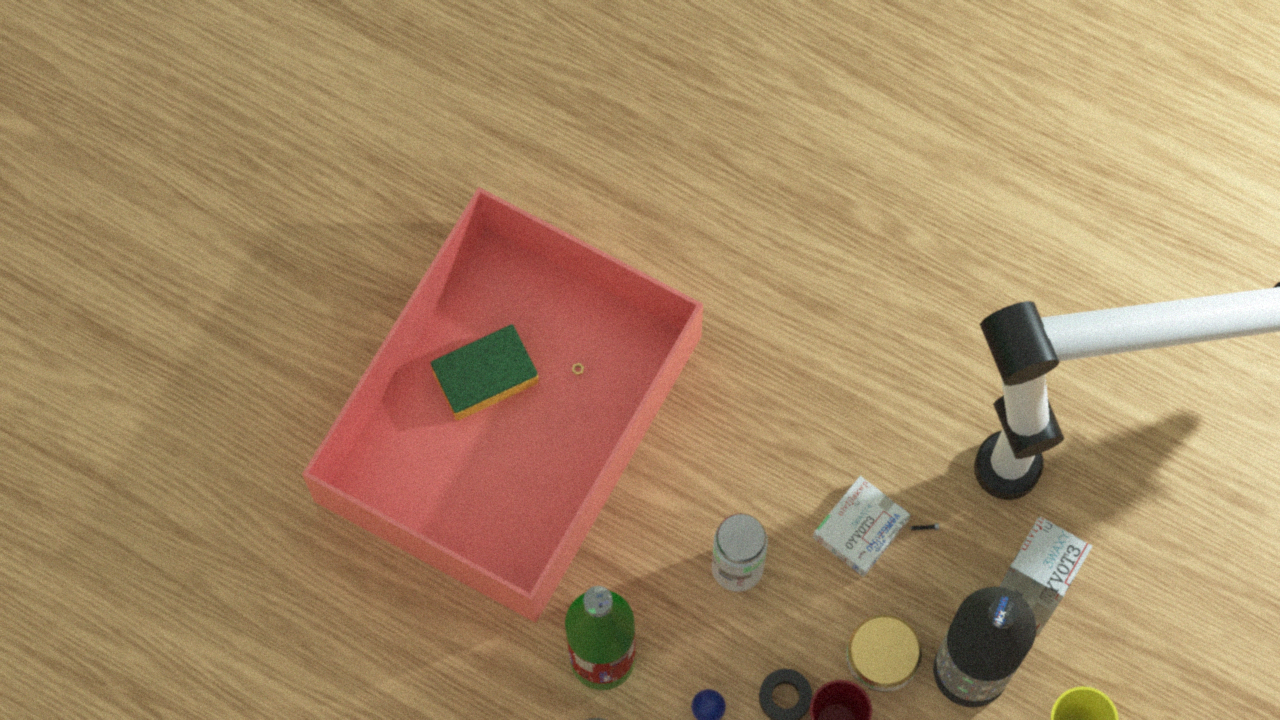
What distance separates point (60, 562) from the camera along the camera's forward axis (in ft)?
10.490

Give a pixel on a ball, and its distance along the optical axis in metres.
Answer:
[708,705], 3.103 metres

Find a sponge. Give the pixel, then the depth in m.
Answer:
(484,372), 3.226 m

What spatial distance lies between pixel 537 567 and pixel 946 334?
0.565 m

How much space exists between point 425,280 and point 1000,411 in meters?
0.680

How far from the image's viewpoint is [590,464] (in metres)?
3.228

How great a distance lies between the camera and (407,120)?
336.7cm

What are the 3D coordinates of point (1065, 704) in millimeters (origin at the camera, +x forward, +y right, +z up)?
(3088, 480, -389)

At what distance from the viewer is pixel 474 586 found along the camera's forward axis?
3.170 m

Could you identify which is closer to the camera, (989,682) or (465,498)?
(989,682)

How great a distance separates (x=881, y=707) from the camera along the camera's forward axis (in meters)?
3.142

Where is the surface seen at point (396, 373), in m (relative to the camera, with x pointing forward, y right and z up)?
(3.261, -0.290, -0.016)

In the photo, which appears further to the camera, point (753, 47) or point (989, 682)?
point (753, 47)

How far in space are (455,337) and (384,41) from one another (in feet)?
1.313

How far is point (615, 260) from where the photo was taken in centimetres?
318.2

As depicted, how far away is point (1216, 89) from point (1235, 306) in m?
0.659

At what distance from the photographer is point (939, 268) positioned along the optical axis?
330.5 centimetres

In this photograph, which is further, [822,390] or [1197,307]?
[822,390]

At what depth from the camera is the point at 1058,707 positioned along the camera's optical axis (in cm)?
307.2
